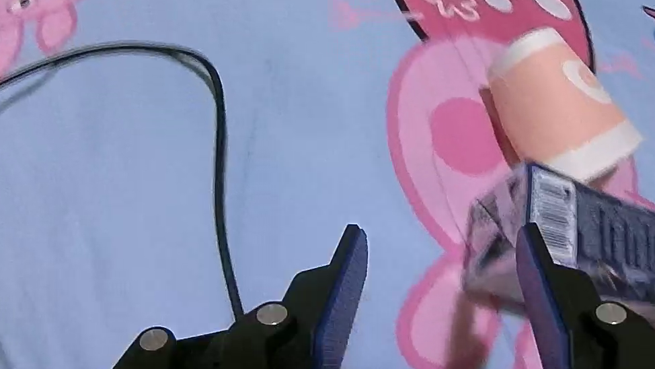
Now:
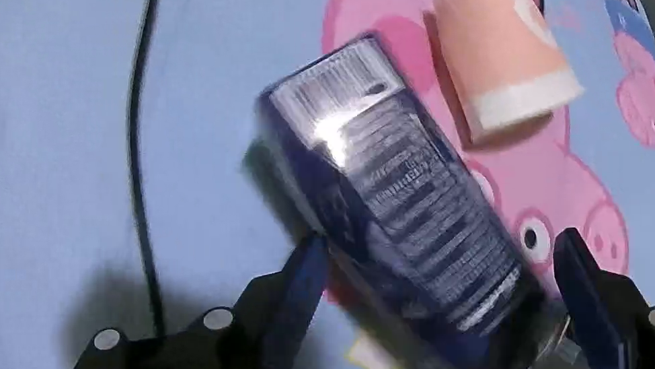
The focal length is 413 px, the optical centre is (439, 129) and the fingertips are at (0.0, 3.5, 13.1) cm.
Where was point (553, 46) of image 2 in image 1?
[608, 101]
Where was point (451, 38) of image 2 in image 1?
[509, 114]
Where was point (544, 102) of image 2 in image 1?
[607, 159]
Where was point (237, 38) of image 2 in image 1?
[309, 148]
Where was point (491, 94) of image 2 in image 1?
[555, 162]
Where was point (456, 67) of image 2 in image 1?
[519, 142]
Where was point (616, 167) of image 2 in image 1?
out of view
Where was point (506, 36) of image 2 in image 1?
[560, 104]
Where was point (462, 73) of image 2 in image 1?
[524, 146]
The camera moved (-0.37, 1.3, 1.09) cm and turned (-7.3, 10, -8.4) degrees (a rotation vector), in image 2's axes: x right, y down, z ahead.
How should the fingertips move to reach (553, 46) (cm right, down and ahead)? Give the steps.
Same point in image 1: (608, 101)
Lens distortion: too large to triangulate
Depth by eye ~ 21.2 cm
Right of the camera ~ 6.1 cm
Down from the camera ~ -4.4 cm
From the fingertips = (right, down, depth) - fingertips = (6.1, -4.4, 21.2) - (0.0, 3.5, 13.1) = (6.1, -7.9, 8.1) cm
If I closed now, would that point be between the fingertips? no
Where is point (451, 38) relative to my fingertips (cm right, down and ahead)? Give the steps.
Same point in image 1: (509, 114)
Lens distortion: small
Without the rotation = (509, 114) rotated by (7.3, -10, 8.4) degrees = (442, 67)
Shift in y = 67 - 38 = 29 px
Pixels from centre = 67 - 129 = -62 px
Depth = (focal length * move down - pixels from centre * move ahead) / shift = (413 * 1.3 - (-62) * 1.09) / 29 = (536.9 - (-67.58)) / 29 = 604.48 / 29 = 20.8 cm
Right of the camera = (x - centre x) * depth / focal length = (451 - 439) * 20.8 / 413 = 0.6 cm
Down from the camera = (y - centre y) * depth / focal length = (38 - 129) * 20.8 / 413 = -4.6 cm
From the fingertips = (right, down, depth) - fingertips = (0.6, -4.6, 20.8) - (0.0, 3.5, 13.1) = (0.6, -8.1, 7.7) cm
If I closed now, would that point be between the fingertips? no
